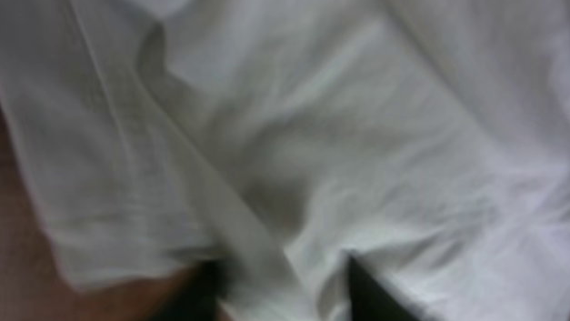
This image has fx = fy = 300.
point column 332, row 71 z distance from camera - 93 mm
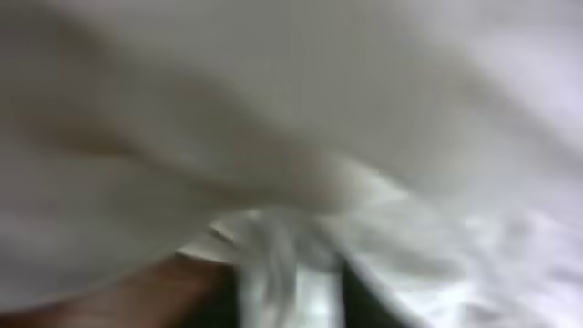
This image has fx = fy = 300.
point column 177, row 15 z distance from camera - 78 mm
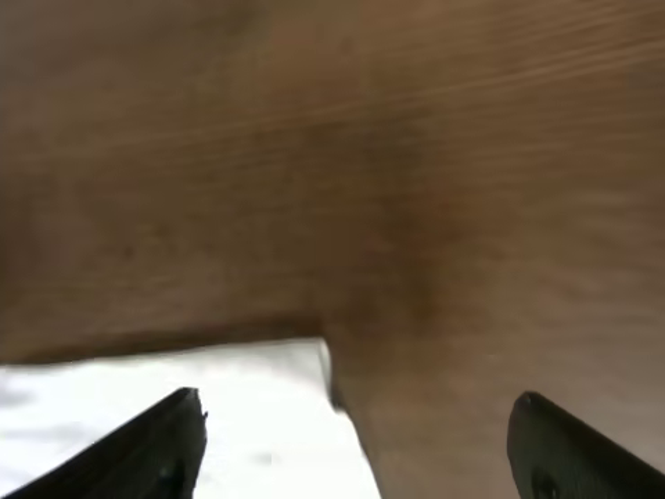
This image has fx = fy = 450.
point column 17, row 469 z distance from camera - 177 mm
